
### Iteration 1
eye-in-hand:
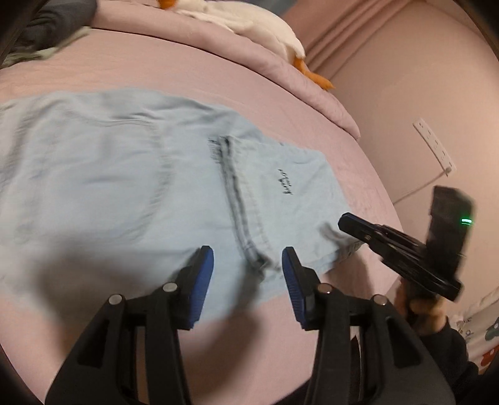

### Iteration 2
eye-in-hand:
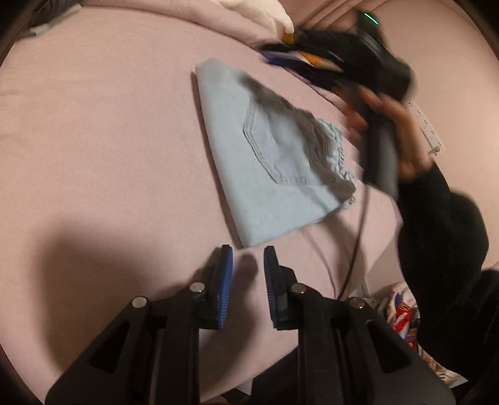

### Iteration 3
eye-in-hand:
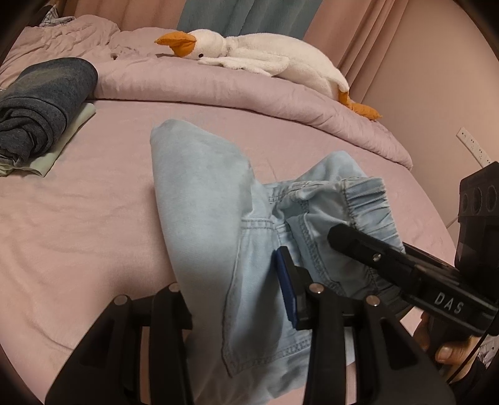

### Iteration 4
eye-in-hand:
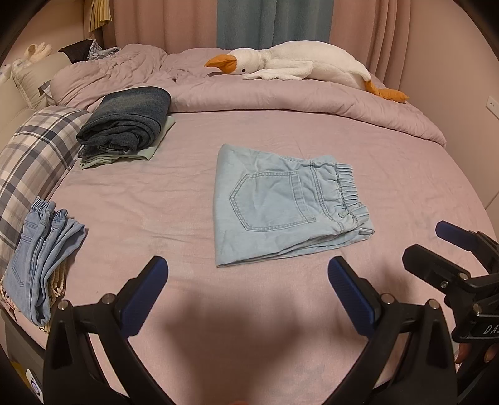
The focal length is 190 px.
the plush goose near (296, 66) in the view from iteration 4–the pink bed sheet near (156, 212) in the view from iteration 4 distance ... 26.3 inches
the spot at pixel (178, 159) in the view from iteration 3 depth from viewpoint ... 3.8 inches
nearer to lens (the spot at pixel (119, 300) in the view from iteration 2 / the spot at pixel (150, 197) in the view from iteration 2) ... the spot at pixel (119, 300) in the view from iteration 2
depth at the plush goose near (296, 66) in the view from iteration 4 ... 21.7 inches
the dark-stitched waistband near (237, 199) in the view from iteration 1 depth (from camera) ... 6.0 inches
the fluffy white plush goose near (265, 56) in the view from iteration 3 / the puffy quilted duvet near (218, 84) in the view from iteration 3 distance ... 10.3 inches
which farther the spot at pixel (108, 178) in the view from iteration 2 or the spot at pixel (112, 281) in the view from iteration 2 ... the spot at pixel (108, 178) in the view from iteration 2
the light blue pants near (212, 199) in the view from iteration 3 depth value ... 3.7 inches
